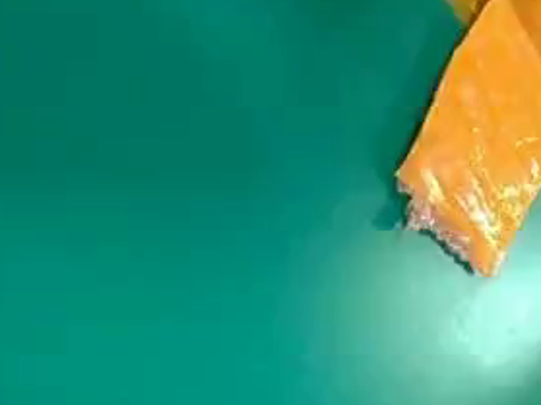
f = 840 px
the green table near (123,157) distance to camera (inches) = 13.2
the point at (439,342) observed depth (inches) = 19.6
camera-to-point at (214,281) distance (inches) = 14.7
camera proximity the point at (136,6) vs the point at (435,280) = point at (136,6)
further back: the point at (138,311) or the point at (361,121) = point at (361,121)
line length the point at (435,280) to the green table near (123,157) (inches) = 8.8
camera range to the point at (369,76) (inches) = 16.6
